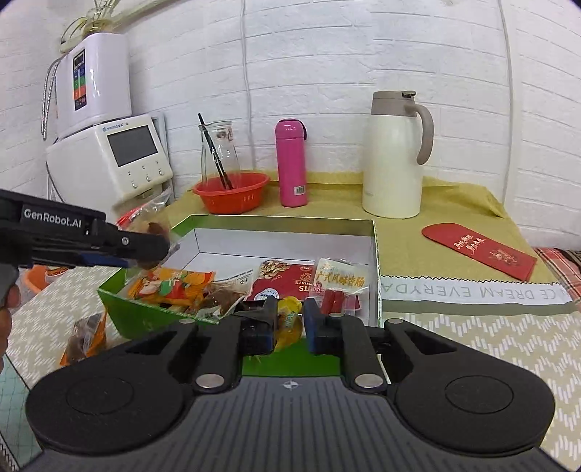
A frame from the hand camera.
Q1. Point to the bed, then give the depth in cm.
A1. The camera can't see the bed from here.

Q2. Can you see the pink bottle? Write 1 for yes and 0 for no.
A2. 1

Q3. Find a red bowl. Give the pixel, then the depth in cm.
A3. x=232, y=196, 56.7 centimetres

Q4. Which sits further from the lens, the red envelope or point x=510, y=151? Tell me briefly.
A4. Point x=510, y=151 lies farther out.

